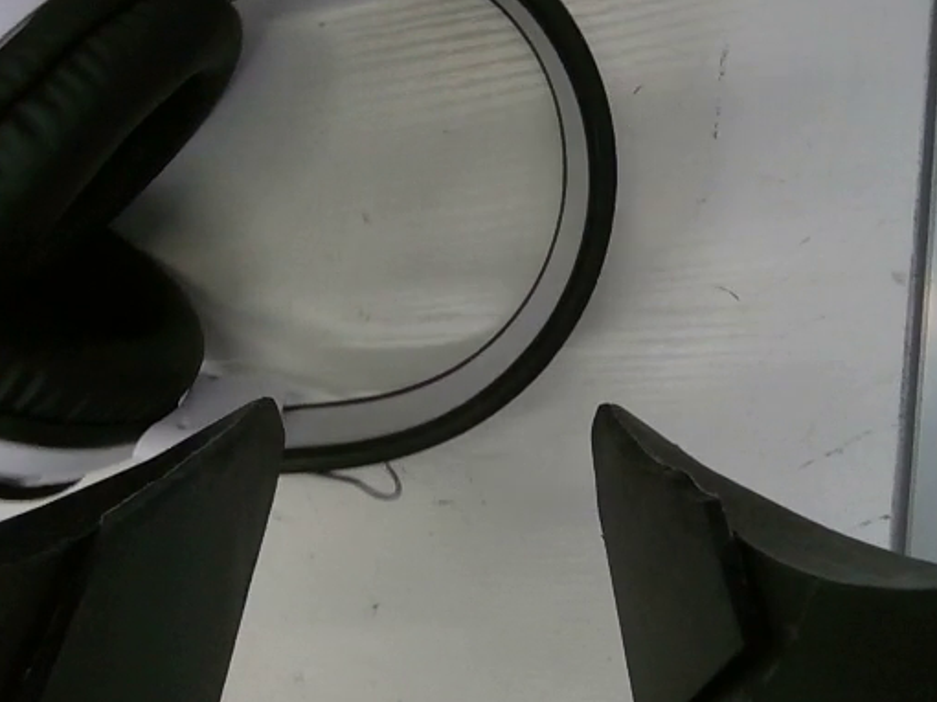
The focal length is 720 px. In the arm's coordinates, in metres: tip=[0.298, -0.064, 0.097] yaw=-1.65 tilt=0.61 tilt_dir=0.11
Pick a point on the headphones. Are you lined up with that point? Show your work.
Headphones: pixel (57, 46)
Going straight down, the gripper lands at: (480, 318)
Gap right in the picture ≈ -0.072 m
Gap up in the picture ≈ 0.073 m
Picture right, in the arm's axes = (cos(yaw), sin(yaw)) = (cos(-1.65), sin(-1.65)) = (-0.079, -0.997)
Picture up, in the arm's axes = (-sin(yaw), cos(yaw)) = (0.997, -0.079)
Move = gap right * picture right + gap up * picture up = -0.072 * (-0.079, -0.997) + 0.073 * (0.997, -0.079) = (0.078, 0.066) m
New position = tip + move = (0.298, -0.064) + (0.078, 0.066) = (0.376, 0.002) m
Length of the move = sqrt(0.078^2 + 0.066^2) = 0.102 m
Lined up (within 0.02 m)? 0.102 >= 0.02, so no
